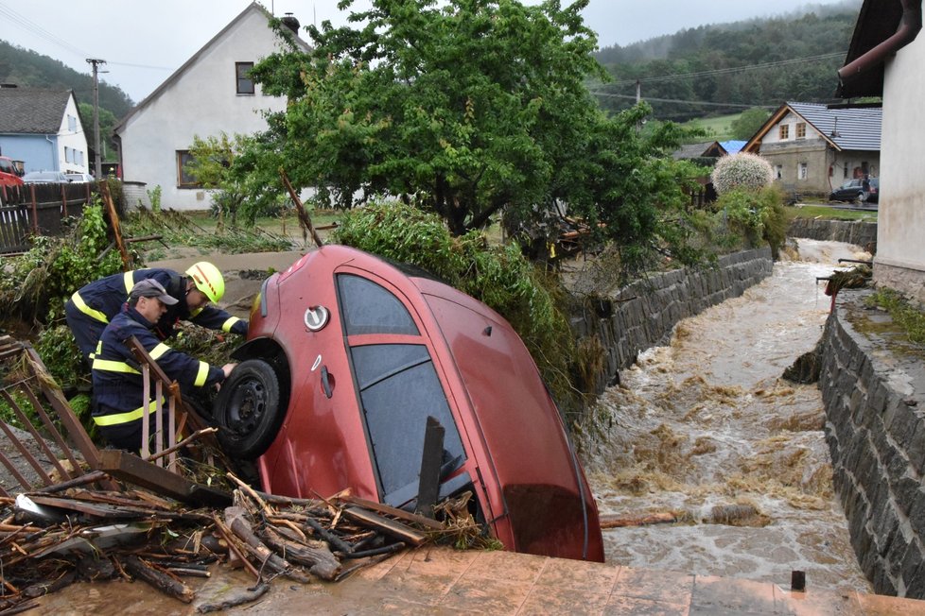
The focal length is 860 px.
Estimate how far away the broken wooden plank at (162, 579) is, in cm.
377.3
